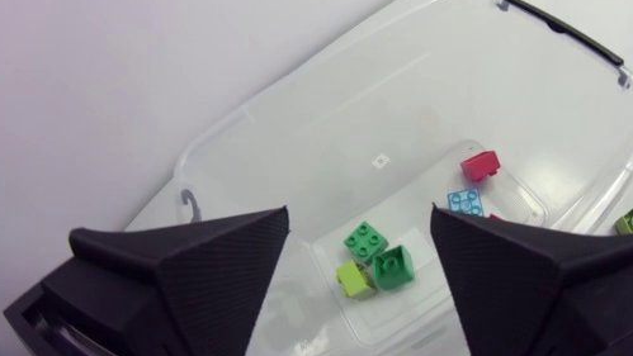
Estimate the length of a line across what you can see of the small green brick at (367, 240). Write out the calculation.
Real span: about 3.1 cm
Edges: (354, 254), (377, 232)
Span in pixels = sqrt((377 - 354)^2 + (254 - 232)^2) = 32 px
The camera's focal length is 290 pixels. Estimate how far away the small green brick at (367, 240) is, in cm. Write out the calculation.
Distance from the camera = focal length * real span / span in pixels = 290 * 3.1 / 32 = 28.1 cm
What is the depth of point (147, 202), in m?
0.437
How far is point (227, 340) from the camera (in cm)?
5.9
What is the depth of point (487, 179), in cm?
28.8
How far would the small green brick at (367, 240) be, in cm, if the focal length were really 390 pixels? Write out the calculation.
Distance from the camera = focal length * real span / span in pixels = 390 * 3.1 / 32 = 37.8 cm
